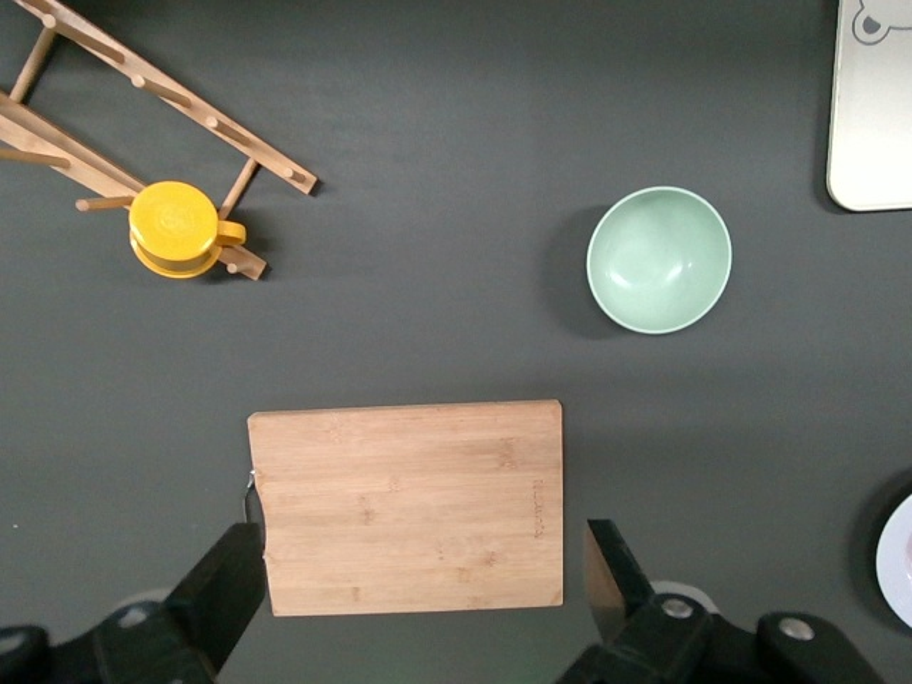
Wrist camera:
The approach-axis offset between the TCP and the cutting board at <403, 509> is 16.6 in.
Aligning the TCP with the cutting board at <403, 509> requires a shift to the left.
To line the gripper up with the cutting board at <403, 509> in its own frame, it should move 2.0 in left and 5.9 in down.
